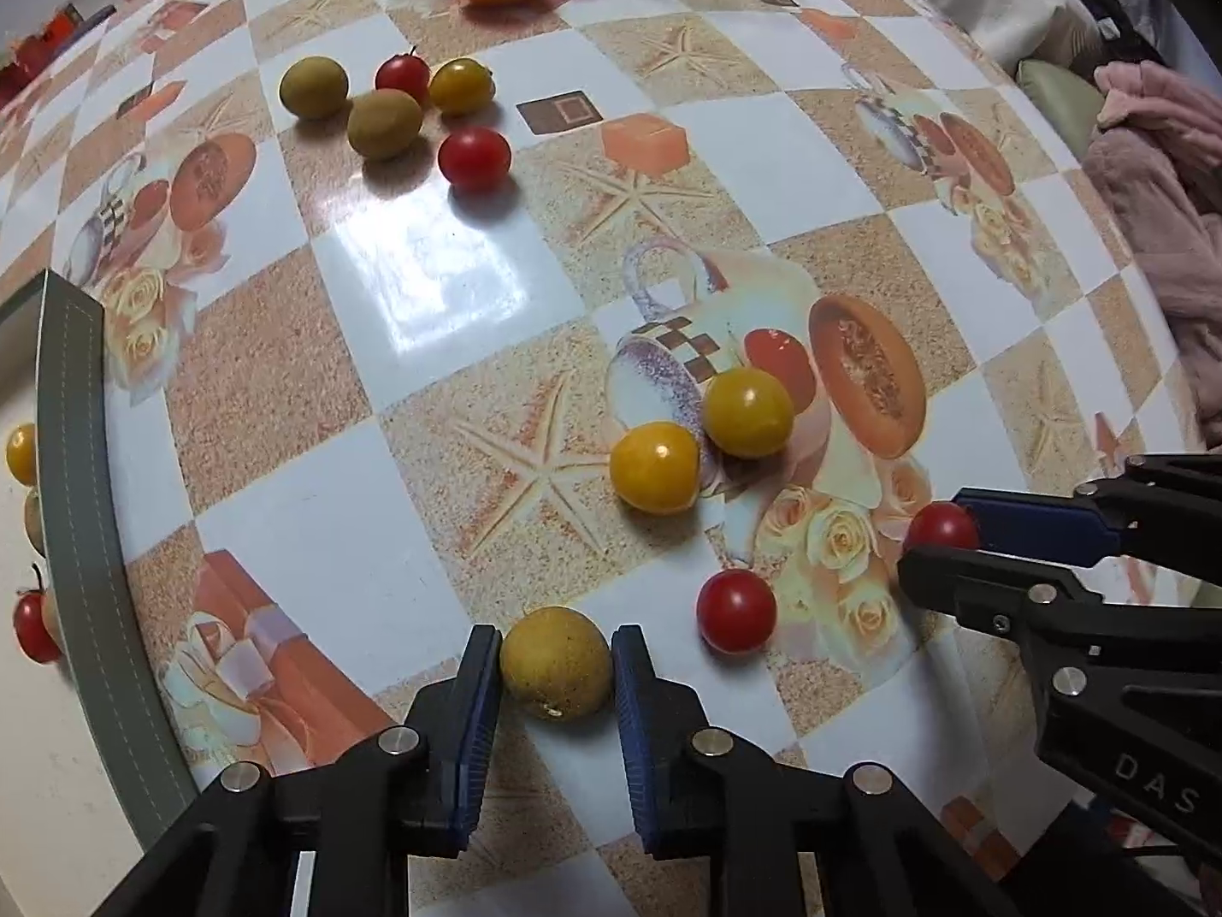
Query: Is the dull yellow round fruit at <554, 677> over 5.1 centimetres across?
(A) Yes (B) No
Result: B
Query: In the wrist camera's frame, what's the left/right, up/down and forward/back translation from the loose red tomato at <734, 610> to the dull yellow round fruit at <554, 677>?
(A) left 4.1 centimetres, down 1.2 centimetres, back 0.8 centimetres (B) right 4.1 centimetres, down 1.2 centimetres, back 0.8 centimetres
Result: A
